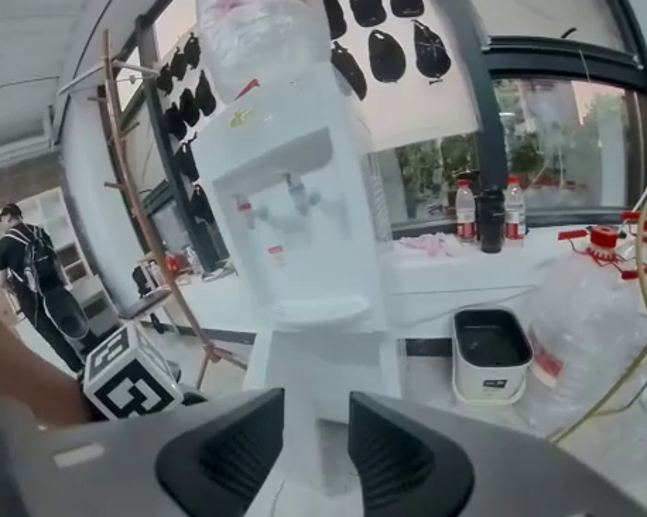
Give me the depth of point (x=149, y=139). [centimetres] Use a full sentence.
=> The z-distance from the camera to point (x=149, y=139) is 124.2 centimetres.
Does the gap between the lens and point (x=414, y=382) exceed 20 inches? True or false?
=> true
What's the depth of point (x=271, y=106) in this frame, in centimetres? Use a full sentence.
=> The depth of point (x=271, y=106) is 29.0 centimetres.
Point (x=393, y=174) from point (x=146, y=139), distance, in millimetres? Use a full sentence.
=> The distance separating point (x=393, y=174) and point (x=146, y=139) is roughly 1744 millimetres.
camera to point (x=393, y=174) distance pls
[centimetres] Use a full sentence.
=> From where the picture was taken, point (x=393, y=174) is about 94.3 centimetres away.
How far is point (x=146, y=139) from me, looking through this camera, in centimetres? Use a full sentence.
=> From where the picture was taken, point (x=146, y=139) is about 125.3 centimetres away.
